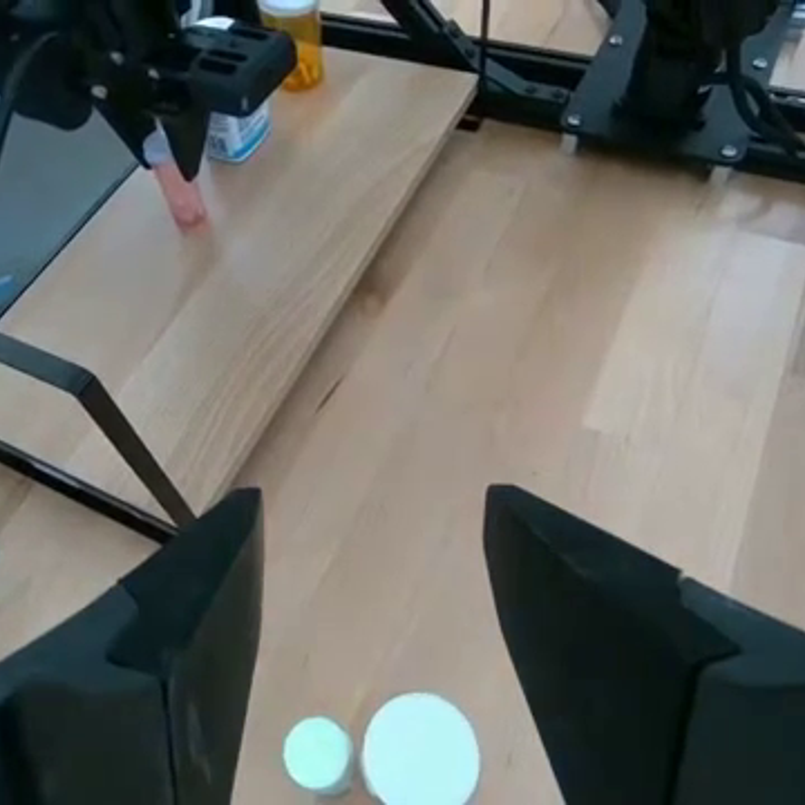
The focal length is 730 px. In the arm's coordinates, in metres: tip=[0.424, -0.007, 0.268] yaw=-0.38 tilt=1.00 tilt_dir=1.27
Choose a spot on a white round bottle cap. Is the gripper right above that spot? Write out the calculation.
White round bottle cap: at (419, 741)
Spot straight below the gripper: (407, 768)
Gap right in the image ≈ 0.006 m
Gap up in the image ≈ 0.010 m
Image right, in the arm's axes = (cos(yaw), sin(yaw)) = (cos(-0.38), sin(-0.38)) = (0.929, -0.371)
Image up, in the arm's axes = (-sin(yaw), cos(yaw)) = (0.371, 0.929)
Move = gap right · image right + gap up · image up = 0.006 · (0.929, -0.371) + 0.010 · (0.371, 0.929) = (0.009, 0.007) m
Goal = tip + move = (0.424, -0.007) + (0.009, 0.007) = (0.433, 0.000) m
Distance to move = √(0.009² + 0.007²) = 0.011 m
Lined up (within 0.02 m)? 0.011 < 0.02, so yes
